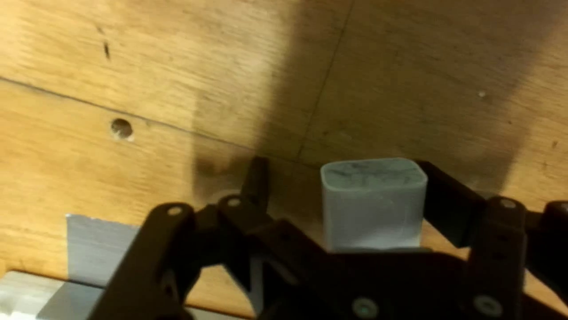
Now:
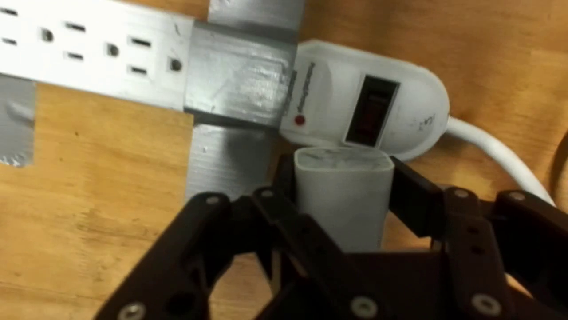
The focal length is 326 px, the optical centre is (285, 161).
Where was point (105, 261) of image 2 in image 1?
out of view
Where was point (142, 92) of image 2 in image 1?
out of view
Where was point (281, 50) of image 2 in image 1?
out of view
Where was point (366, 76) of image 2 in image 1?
out of view
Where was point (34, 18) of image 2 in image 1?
out of view
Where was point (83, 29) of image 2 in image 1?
out of view
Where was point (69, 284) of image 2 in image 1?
out of view
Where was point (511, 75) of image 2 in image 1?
out of view
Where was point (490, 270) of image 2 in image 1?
on the gripper
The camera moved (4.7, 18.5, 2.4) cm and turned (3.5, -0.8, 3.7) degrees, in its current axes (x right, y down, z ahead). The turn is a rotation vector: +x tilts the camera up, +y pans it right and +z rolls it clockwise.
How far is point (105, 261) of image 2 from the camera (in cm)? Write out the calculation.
In image 1: out of view, so can't triangulate
Depth by eye ≈ 22.3 cm
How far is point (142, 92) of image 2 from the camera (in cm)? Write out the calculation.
In image 1: out of view, so can't triangulate
Depth by eye ≈ 15.6 cm
